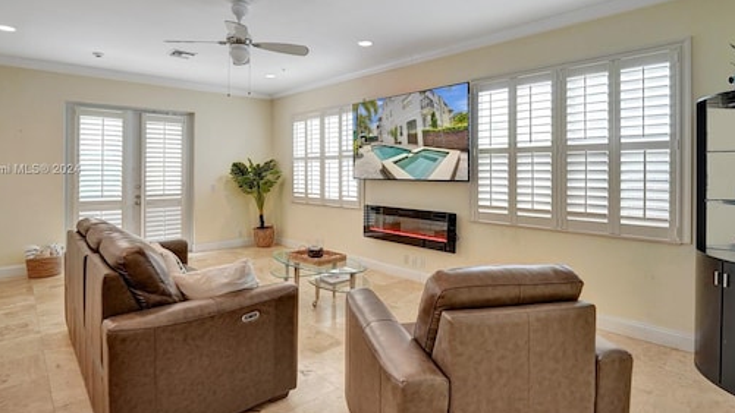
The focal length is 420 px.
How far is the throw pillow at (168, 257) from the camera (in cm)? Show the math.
Edges: (155, 242), (178, 275)
Actual span ≈ 24.9 cm
Span in the image = √((178 − 155)² + (275 − 242)²) = 40 px
Depth = focal length × actual span ÷ span in the image = 420 × 24.9 ÷ 40 = 261.4 cm
